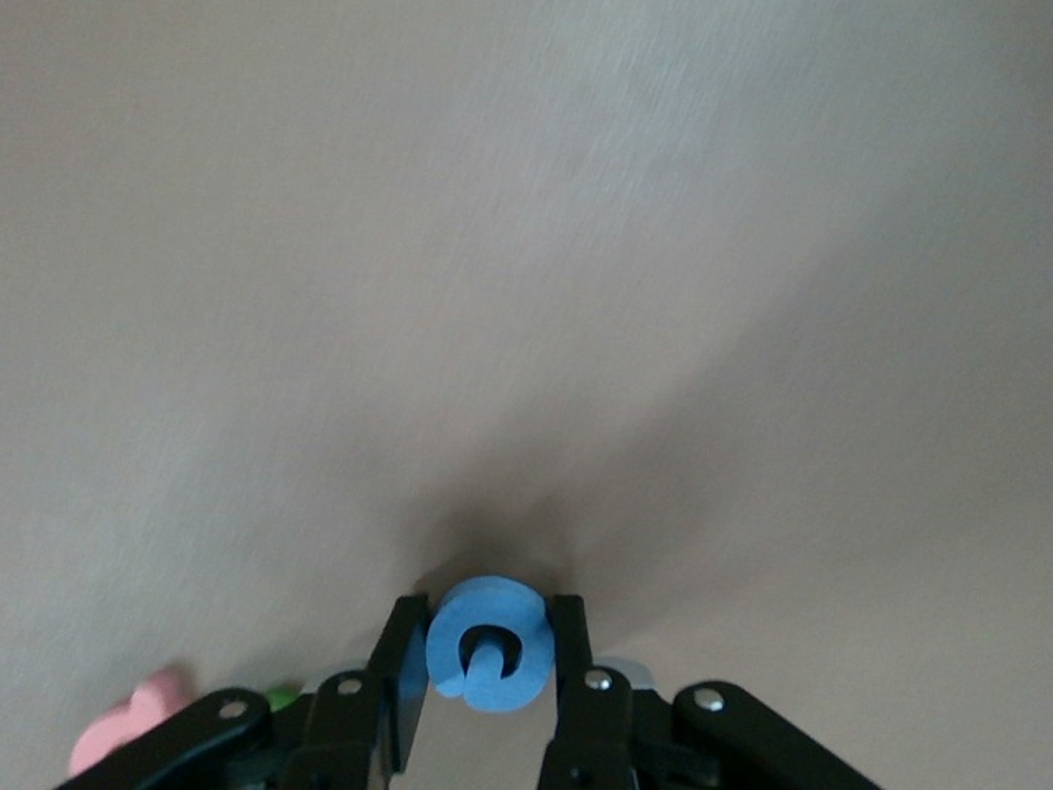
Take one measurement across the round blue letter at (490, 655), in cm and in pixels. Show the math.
Actual size ≈ 3.0 cm
Edges: (490, 576), (490, 711)
Size in the image = 711 − 576 = 135 px
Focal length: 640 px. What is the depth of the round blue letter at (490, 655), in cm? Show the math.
Distance = focal length × actual size ÷ size in the image = 640 × 3.0 ÷ 135 = 14.2 cm
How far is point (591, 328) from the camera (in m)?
0.154
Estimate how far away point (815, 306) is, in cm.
15.4
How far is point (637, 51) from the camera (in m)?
0.147
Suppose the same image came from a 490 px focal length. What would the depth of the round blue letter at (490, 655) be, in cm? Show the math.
Distance = focal length × actual size ÷ size in the image = 490 × 3.0 ÷ 135 = 10.9 cm
